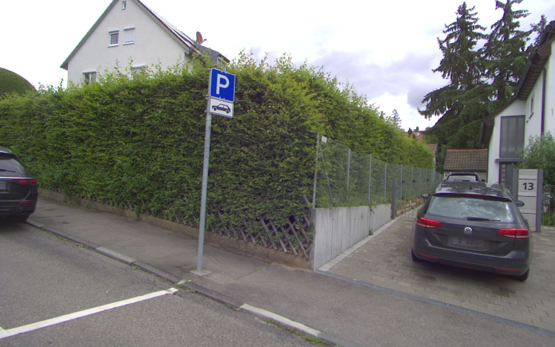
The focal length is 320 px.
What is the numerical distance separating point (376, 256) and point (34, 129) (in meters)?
10.7

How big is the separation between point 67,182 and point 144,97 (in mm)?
4078

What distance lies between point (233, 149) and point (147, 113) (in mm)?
2534

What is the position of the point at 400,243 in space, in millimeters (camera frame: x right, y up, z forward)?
(2923, -1589, 7625)

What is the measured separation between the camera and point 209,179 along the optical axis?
6.72m

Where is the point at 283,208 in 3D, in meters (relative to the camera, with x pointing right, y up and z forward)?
(0.10, -0.58, 5.59)

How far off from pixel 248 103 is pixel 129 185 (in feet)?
11.9

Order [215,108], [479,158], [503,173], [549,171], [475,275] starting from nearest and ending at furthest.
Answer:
[215,108] < [475,275] < [549,171] < [503,173] < [479,158]

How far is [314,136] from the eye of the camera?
5805mm

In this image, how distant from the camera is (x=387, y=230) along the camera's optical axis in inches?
349

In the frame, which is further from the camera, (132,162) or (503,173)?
(503,173)

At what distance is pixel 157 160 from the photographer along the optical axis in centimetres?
723

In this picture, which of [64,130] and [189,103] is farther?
[64,130]

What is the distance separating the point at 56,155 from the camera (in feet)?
31.0

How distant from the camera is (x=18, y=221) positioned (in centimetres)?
667

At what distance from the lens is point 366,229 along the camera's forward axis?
7875 mm

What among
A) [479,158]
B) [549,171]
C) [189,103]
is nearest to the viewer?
[189,103]

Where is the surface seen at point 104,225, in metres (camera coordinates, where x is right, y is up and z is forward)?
(-3.84, -1.12, 7.16)

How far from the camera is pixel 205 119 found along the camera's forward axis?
6.90 meters

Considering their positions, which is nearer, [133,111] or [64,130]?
[133,111]

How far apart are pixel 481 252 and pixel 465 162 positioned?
86.2 ft

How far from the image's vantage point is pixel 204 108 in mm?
6510

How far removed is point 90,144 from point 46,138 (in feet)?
7.90
